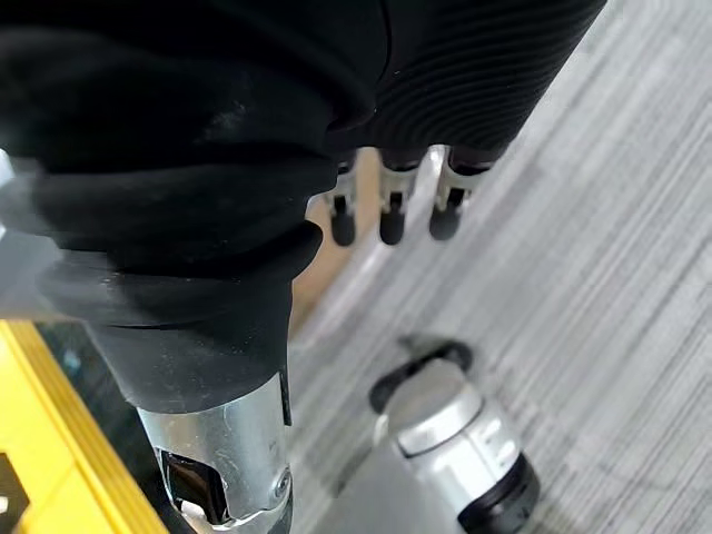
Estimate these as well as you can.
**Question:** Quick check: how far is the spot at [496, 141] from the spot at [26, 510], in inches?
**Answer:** 29.5 inches

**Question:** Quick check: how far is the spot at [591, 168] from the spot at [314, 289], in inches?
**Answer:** 20.1 inches

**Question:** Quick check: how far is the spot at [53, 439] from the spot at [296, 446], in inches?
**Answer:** 14.9 inches

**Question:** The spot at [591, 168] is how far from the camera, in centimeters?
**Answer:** 54.4 centimeters

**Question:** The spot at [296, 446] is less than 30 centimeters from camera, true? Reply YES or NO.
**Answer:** NO

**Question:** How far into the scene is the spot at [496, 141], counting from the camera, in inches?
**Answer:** 4.2 inches

